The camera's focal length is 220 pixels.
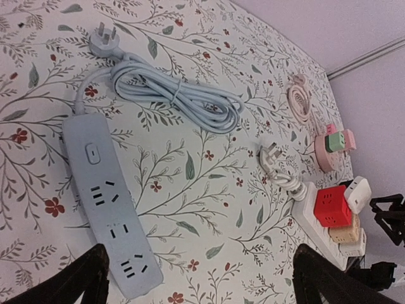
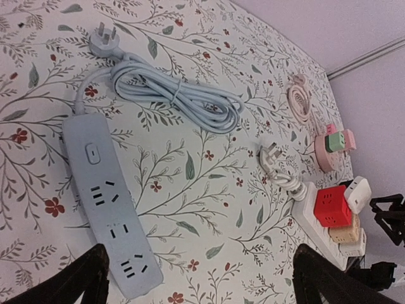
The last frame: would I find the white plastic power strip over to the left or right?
right

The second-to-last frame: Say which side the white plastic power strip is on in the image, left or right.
right

